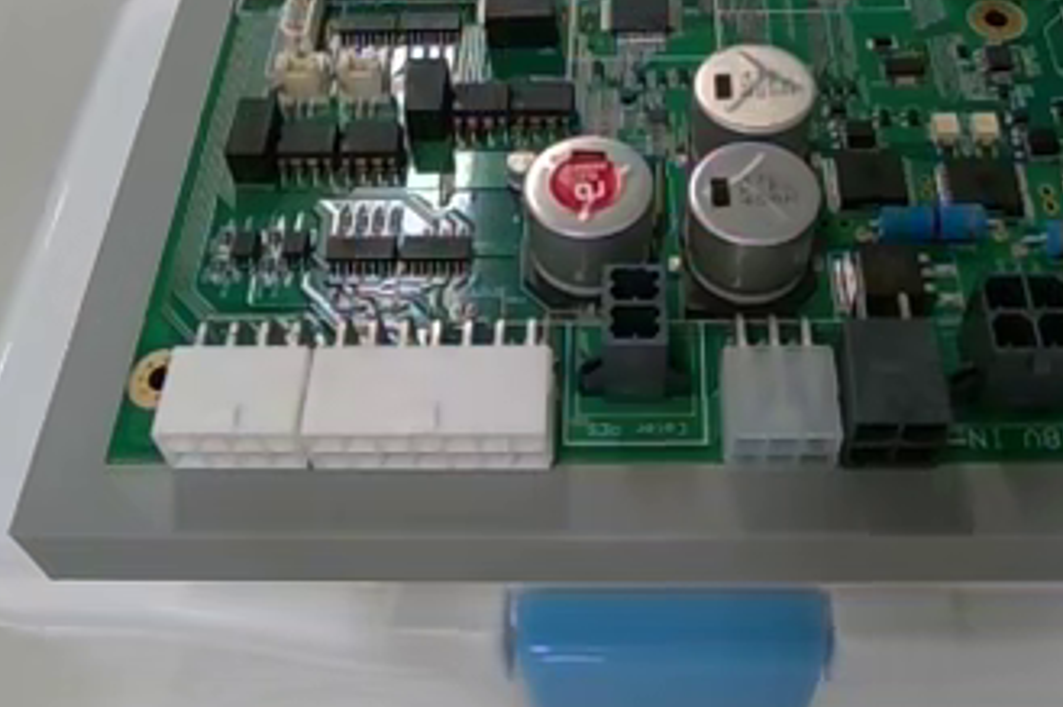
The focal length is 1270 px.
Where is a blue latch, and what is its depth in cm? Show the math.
Location: (660, 666)
Endpoints: (508, 666), (828, 666)
Apparent span = 828 - 508 = 320 px
Actual span ≈ 5.1 cm
Distance from the camera = focal length * actual span / apparent span = 1270 * 5.1 / 320 = 20.2 cm
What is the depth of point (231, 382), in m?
0.163
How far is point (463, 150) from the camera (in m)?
0.201
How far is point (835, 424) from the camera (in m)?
0.157
